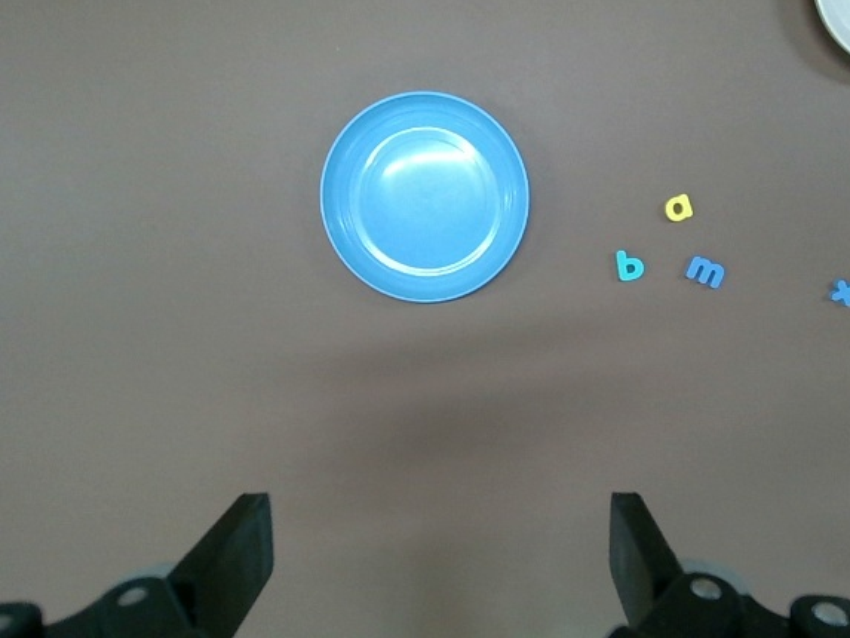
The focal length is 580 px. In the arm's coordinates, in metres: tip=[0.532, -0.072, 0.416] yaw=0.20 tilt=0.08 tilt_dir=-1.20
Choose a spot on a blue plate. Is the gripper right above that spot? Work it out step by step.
Blue plate: pixel (423, 189)
Going straight down, the gripper lands at: (462, 281)
Offset right in the image ≈ -0.036 m
Offset up in the image ≈ 0.090 m
Image right, in the arm's axes = (cos(yaw), sin(yaw)) = (cos(0.20), sin(0.20)) = (0.980, 0.199)
Image up, in the arm's axes = (-sin(yaw), cos(yaw)) = (-0.199, 0.980)
Move = offset right · image right + offset up · image up = -0.036 · (0.980, 0.199) + 0.090 · (-0.199, 0.980) = (-0.053, 0.081) m
Target = tip + move = (0.532, -0.072) + (-0.053, 0.081) = (0.479, 0.009) m
Length of the move = √((-0.053)² + 0.081²) = 0.097 m
Lined up (within 0.02 m)? 0.097 ≥ 0.02, so no
